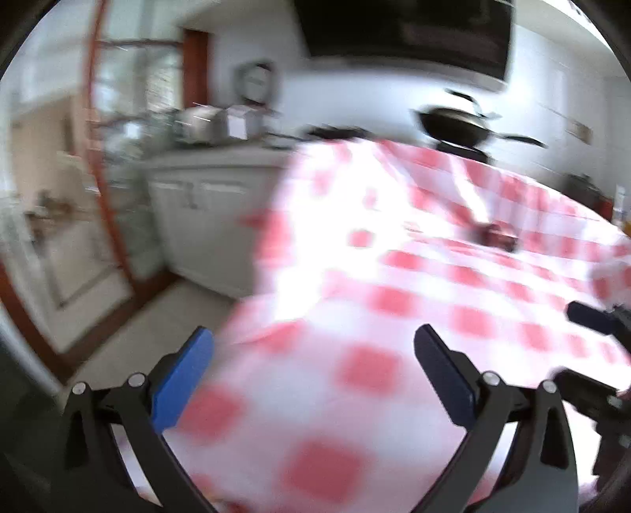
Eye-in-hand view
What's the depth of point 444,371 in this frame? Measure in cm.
7.7 cm
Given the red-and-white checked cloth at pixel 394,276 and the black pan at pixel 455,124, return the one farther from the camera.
The black pan
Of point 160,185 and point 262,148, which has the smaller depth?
Point 262,148
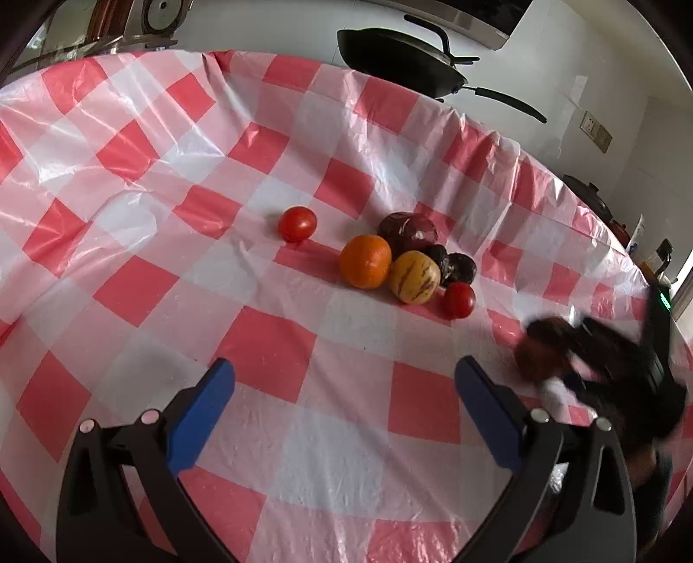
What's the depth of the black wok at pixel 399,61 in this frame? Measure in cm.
36.6 cm
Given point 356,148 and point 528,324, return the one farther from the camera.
Point 356,148
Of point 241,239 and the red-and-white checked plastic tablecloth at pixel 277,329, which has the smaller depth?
The red-and-white checked plastic tablecloth at pixel 277,329
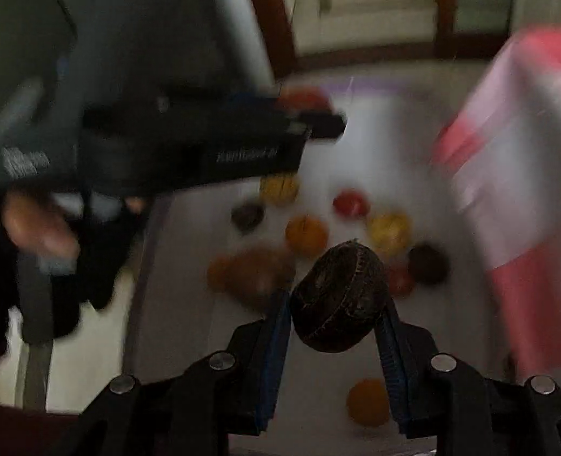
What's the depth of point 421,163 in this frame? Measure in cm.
34.7 cm
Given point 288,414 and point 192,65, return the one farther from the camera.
Point 192,65
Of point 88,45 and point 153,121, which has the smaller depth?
Point 88,45
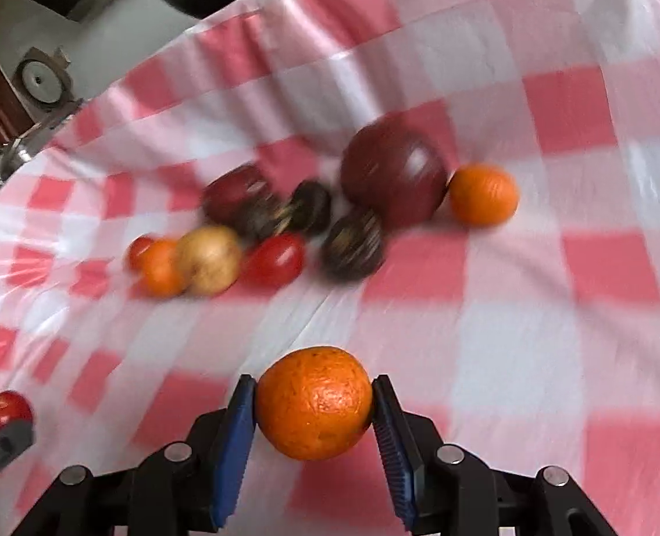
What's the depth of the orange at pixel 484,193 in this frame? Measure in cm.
17.8 cm
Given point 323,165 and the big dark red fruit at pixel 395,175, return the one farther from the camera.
Point 323,165
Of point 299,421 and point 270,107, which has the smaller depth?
Point 299,421
